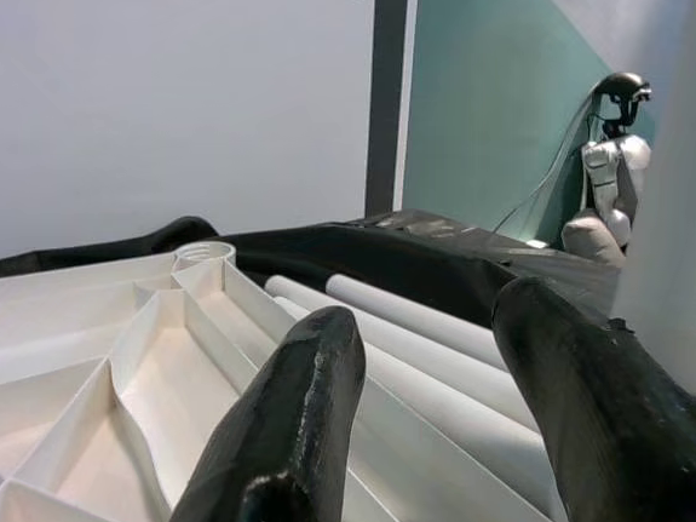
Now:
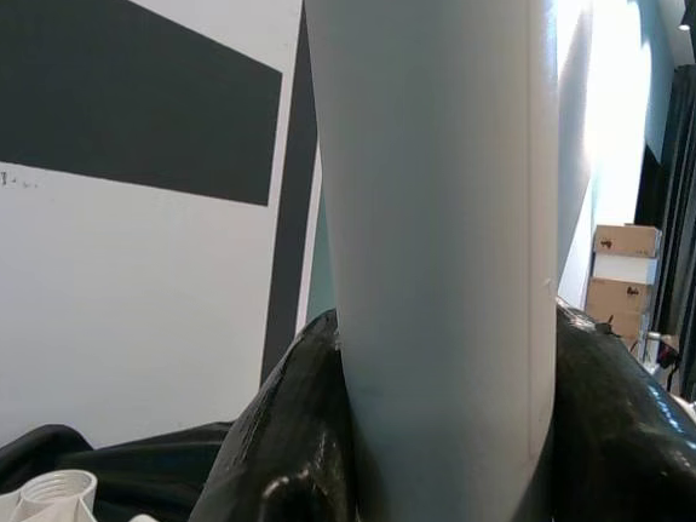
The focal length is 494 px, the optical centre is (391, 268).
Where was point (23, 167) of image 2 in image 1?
out of view
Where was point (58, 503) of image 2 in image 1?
[207, 261]
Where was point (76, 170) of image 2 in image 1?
out of view
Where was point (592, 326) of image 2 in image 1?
on the gripper
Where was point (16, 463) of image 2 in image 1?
[165, 238]
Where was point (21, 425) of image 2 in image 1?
[162, 214]
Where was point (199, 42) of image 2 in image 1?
out of view
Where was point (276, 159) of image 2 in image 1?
out of view
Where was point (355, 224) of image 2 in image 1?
moved
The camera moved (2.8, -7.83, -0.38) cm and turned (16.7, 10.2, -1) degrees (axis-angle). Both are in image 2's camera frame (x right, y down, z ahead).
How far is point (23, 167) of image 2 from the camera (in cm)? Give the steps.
In image 1: out of view, so can't triangulate
Depth by eye: about 52.0 cm
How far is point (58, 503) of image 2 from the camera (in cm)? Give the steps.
In image 1: (207, 261)
Lens distortion: small
Corrected for the turn = (207, 261) rotated by (-16.7, -10.2, 1) degrees = (87, 411)
Disparity in y = 411 - 503 = -92 px
Pixels from centre = 411 - 268 = 143 px
Depth = (focal length * move down - pixels from centre * move ahead) / disparity = (494 * (-7.83) - 143 * (-0.38)) / (-92) = (-3868.02 - (-54.34)) / (-92) = -3813.68 / (-92) = 41.5 cm
